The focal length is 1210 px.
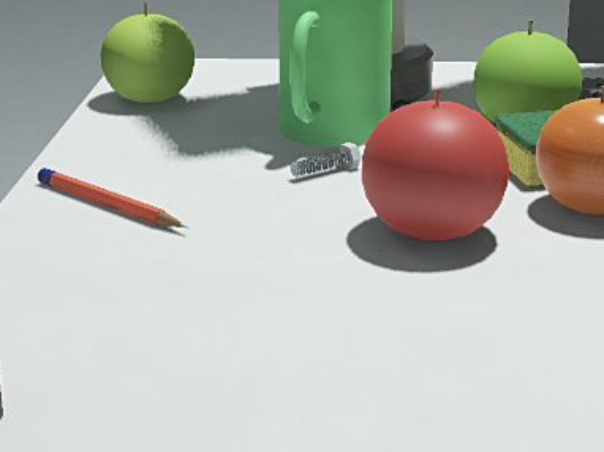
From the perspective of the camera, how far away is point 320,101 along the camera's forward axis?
2.721 feet

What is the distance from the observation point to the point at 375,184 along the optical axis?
66.8cm

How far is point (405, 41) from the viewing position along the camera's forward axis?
0.968m

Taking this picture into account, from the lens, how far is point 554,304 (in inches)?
24.42

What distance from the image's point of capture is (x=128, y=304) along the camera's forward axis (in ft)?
2.036

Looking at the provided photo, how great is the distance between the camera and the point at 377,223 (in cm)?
71.6

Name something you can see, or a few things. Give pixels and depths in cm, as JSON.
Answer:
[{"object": "mug", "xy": [334, 52], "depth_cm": 81.4}, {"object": "bolt", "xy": [329, 161], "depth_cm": 78.8}, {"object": "pencil", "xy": [108, 198], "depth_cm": 73.3}]
